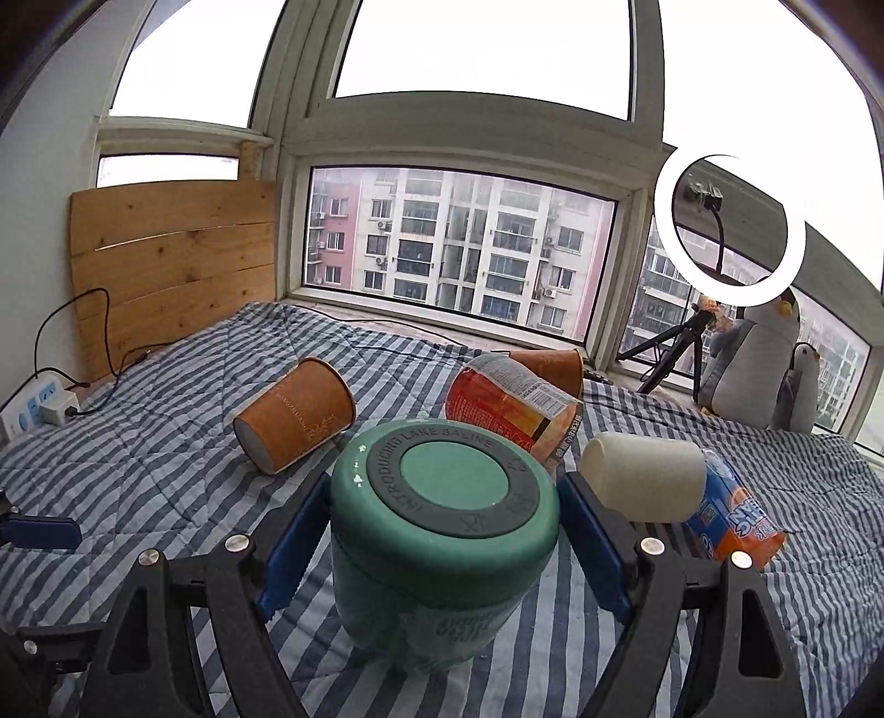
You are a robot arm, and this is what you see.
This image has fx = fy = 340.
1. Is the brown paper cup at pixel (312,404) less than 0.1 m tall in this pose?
Yes
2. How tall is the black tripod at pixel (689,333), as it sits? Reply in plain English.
I'd say 0.149 m.
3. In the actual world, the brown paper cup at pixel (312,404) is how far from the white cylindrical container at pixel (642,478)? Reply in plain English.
Somewhere around 0.256 m.
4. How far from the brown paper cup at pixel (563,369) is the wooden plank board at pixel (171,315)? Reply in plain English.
I'd say 0.603 m.
